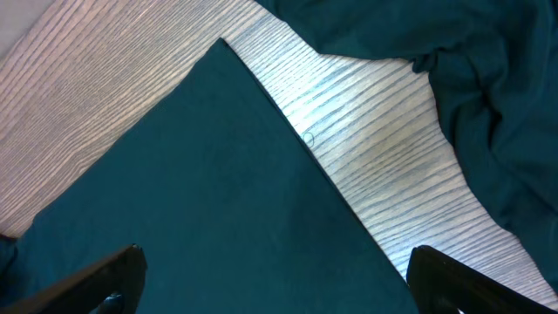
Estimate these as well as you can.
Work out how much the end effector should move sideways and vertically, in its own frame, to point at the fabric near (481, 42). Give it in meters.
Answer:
right: 0.159, then up: 0.061
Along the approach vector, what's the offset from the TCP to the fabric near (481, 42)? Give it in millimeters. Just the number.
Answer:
165
